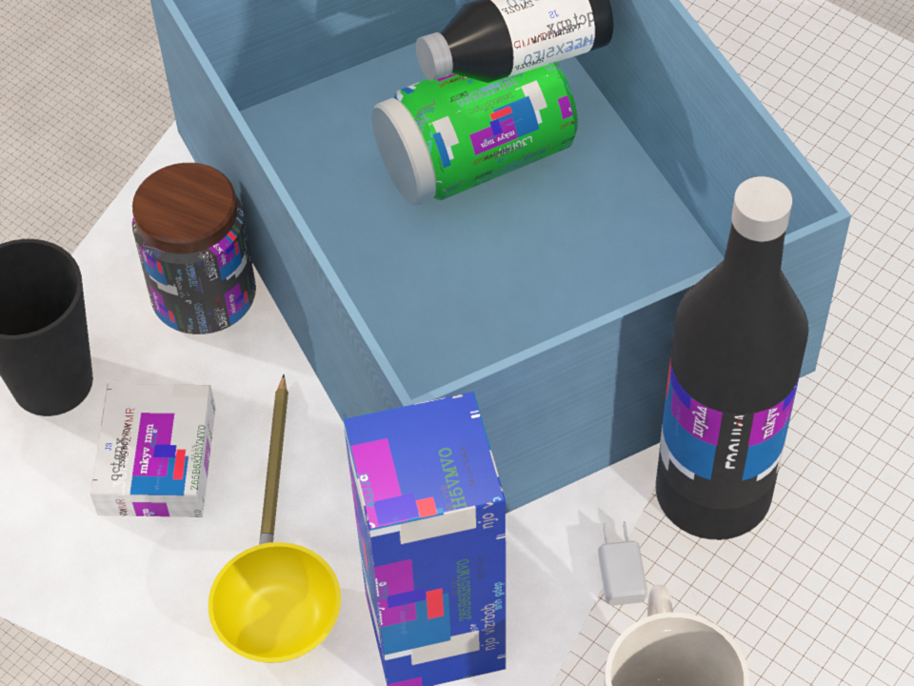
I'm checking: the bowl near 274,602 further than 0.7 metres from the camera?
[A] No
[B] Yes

B

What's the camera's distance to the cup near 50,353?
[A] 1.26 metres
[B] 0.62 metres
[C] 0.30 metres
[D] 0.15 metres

A

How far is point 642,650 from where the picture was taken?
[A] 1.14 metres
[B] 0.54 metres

A

